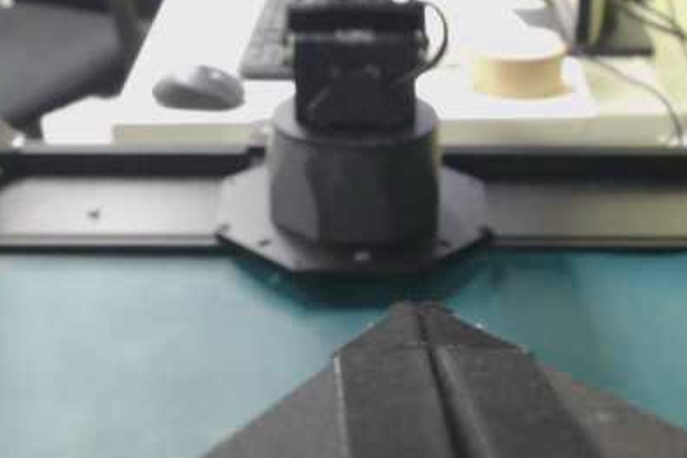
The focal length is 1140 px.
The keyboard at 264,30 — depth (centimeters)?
Approx. 115.6 cm
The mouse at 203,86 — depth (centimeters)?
Approx. 98.5 cm
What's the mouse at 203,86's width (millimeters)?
Approx. 39 mm
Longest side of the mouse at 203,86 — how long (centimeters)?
Approx. 8.0 cm
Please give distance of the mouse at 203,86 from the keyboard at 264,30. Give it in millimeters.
Approx. 197 mm
